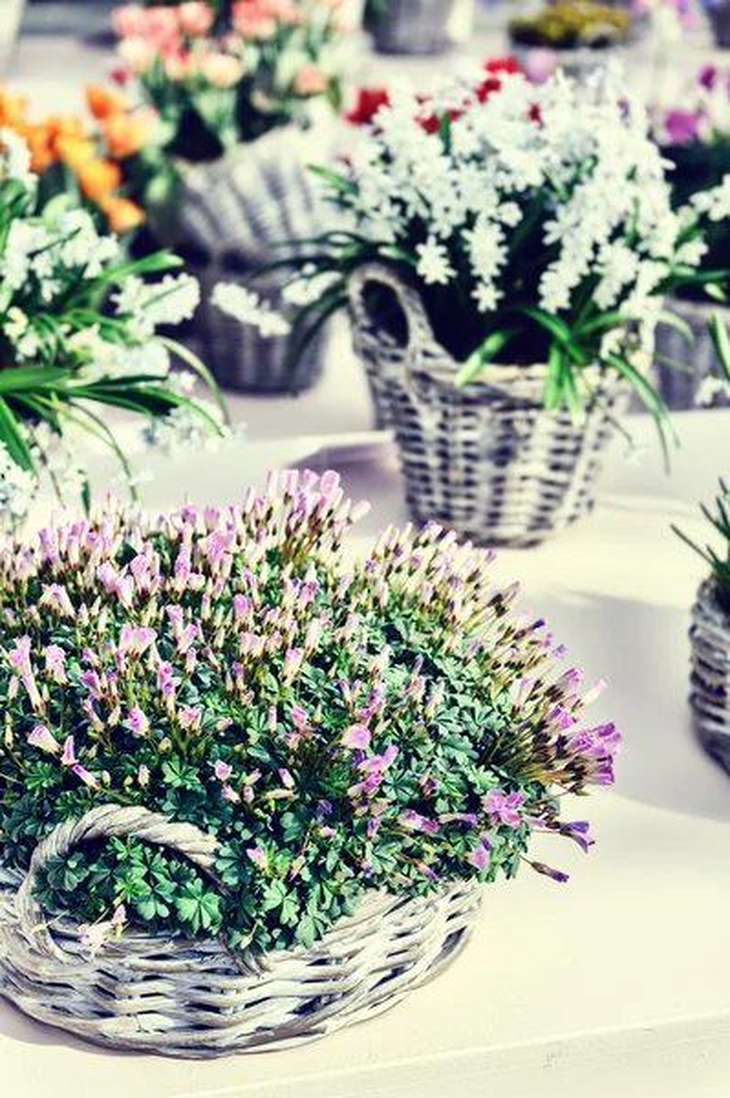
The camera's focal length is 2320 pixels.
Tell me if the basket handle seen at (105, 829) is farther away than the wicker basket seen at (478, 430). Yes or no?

No.

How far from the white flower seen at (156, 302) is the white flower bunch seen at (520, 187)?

0.28 m.

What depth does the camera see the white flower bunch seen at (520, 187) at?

1.67 m.

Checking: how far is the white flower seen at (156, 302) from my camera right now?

1.68 m.

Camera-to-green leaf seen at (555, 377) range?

1.65 m.

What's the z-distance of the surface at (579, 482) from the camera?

1.75 m.

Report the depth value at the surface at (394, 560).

1.39 m.

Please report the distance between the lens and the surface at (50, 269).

1.66 m.

